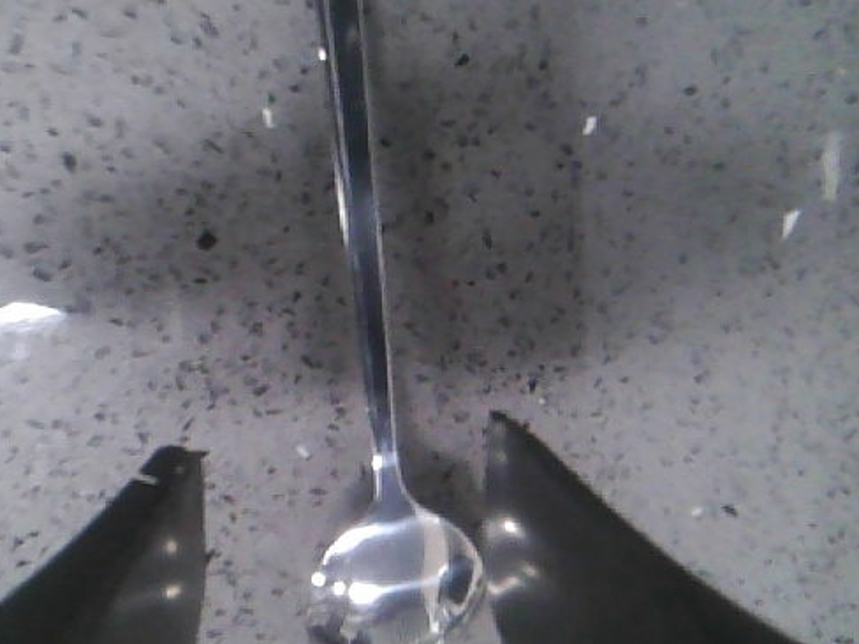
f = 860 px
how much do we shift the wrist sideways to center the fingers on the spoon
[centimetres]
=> Right: 1.0 centimetres.
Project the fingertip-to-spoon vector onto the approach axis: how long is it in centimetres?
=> 4.5 centimetres.
